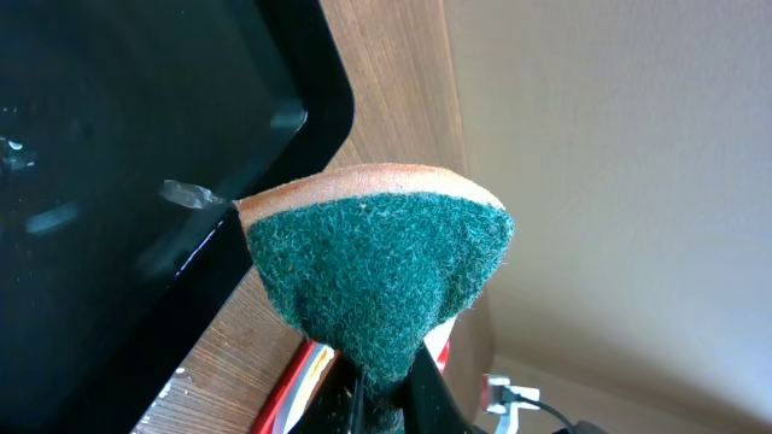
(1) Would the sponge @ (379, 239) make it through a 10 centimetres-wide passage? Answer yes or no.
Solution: yes
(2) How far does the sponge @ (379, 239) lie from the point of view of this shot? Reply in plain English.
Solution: The camera sees the sponge @ (379, 239) at a depth of 74 millimetres.
